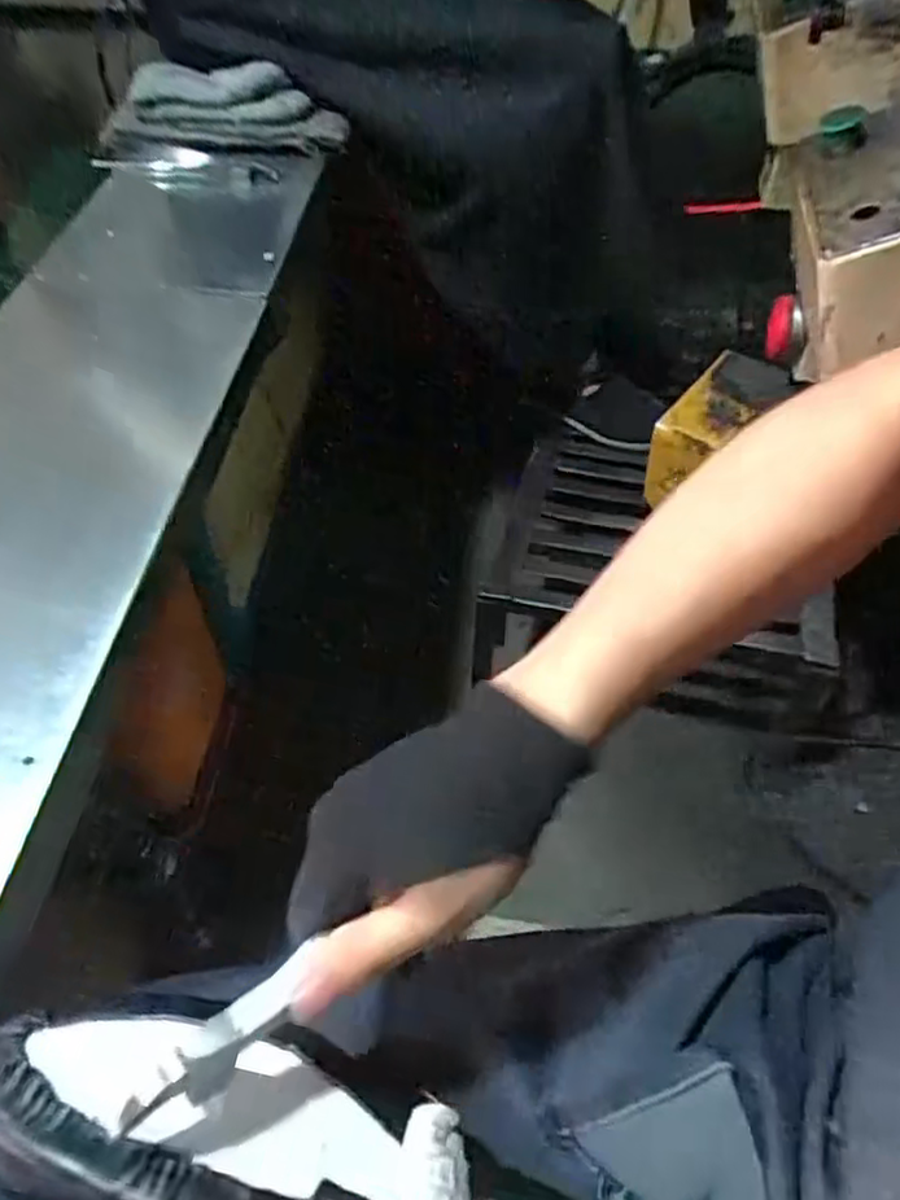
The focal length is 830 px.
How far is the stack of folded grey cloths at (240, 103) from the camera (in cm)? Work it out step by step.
Endpoints: (101, 131), (350, 125)
Physical span: about 26.8 cm
Apparent span = sqrt((350 - 101)^2 + (131 - 125)^2) = 249 px
Depth = focal length * physical span / apparent span = 830 * 26.8 / 249 = 89.3 cm
